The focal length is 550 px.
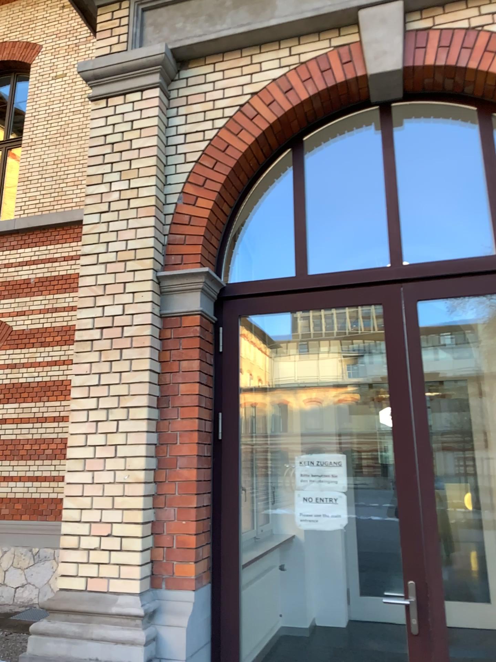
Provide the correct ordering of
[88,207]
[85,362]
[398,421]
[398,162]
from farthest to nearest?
1. [398,162]
2. [88,207]
3. [85,362]
4. [398,421]

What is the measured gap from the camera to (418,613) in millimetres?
2797

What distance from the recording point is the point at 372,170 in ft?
13.6

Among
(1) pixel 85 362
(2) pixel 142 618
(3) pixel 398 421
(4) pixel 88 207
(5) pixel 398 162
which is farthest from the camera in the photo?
(5) pixel 398 162

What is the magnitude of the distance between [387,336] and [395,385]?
30 centimetres

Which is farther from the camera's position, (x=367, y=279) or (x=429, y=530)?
(x=367, y=279)

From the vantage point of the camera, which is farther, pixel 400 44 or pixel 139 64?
pixel 139 64

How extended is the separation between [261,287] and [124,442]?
1.27 metres

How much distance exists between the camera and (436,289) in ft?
10.4

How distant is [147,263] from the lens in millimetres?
3332

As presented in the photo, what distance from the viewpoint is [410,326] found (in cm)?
314

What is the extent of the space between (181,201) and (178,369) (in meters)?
1.10

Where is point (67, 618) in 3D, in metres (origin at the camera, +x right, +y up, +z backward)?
(-0.94, -1.54, -2.87)

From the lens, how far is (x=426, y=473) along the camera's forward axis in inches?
118

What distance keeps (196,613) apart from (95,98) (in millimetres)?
3328

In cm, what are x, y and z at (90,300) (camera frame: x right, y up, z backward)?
(-97, 15, -339)

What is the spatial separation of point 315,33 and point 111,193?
1693 mm

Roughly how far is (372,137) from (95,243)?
2221 mm

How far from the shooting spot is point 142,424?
10.1 feet

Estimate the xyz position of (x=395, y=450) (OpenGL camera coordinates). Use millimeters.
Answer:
(833, -707, -3066)

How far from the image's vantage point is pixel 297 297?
3.42m

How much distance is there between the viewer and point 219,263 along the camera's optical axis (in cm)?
369

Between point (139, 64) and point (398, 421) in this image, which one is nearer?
point (398, 421)
